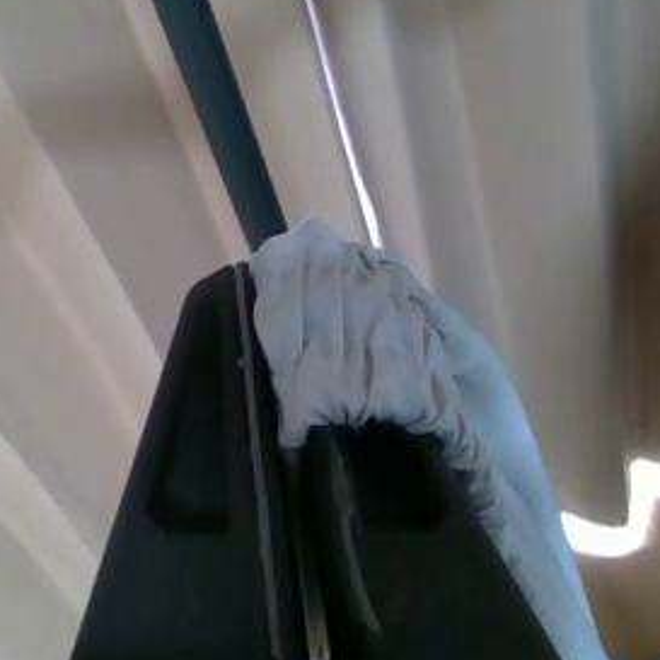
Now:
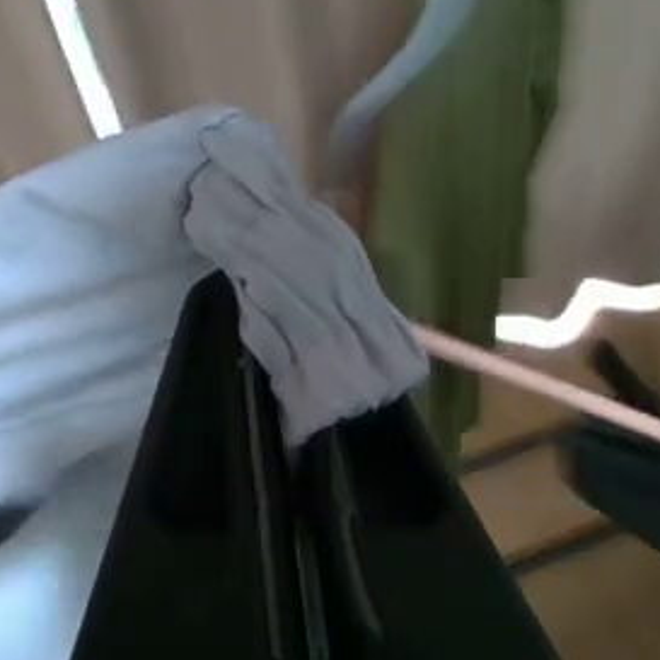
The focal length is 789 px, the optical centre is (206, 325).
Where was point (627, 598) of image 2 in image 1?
out of view
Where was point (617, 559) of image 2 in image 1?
out of view
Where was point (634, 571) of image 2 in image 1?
out of view
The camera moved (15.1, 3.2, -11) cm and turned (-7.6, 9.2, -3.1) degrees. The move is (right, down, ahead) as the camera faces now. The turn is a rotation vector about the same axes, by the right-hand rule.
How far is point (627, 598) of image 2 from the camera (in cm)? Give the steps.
Same point in image 1: out of view, so can't triangulate
Estimated depth ≈ 104.1 cm
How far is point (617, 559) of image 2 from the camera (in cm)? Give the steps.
Same point in image 1: out of view, so can't triangulate
Estimated depth ≈ 107.2 cm
